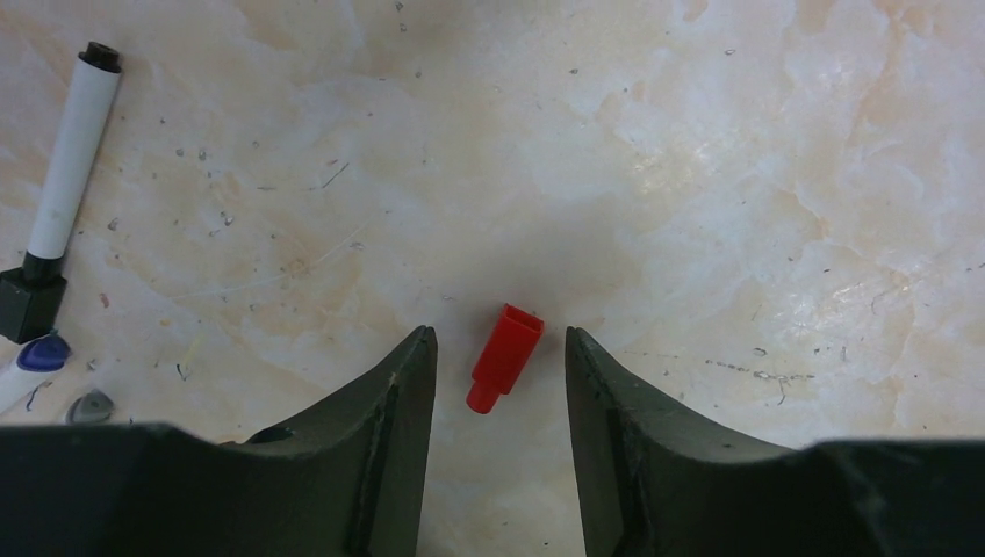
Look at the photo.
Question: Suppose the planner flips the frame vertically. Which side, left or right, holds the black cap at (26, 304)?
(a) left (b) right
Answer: (a) left

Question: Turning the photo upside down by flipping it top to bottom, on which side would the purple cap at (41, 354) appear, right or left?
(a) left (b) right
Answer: (a) left

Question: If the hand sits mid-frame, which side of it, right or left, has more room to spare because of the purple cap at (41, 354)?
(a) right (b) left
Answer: (a) right

